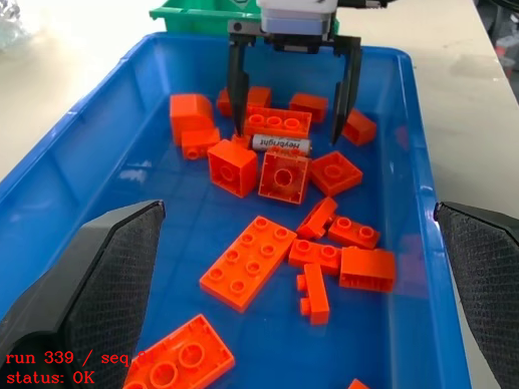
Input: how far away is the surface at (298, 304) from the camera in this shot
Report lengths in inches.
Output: Roughly 8.6 inches
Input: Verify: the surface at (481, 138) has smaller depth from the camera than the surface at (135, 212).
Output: No
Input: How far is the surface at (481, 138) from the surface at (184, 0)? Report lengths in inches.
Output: Roughly 12.5 inches
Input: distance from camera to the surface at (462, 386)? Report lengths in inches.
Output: Roughly 5.3 inches
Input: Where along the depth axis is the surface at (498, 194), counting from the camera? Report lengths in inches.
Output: Roughly 11.3 inches
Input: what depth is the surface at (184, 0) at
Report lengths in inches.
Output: Roughly 15.8 inches
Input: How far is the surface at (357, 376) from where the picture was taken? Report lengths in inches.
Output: Roughly 7.5 inches
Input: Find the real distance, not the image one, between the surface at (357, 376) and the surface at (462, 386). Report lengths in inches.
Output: Roughly 2.5 inches
